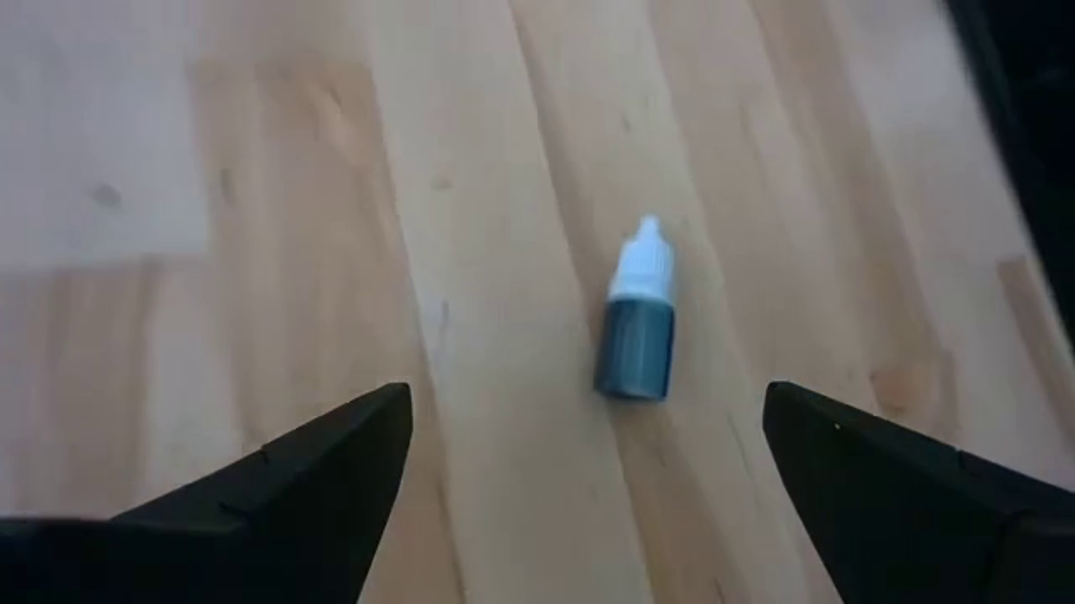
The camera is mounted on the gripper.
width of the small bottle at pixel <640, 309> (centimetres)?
1.6 cm.
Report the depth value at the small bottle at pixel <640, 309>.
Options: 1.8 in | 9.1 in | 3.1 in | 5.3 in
5.3 in
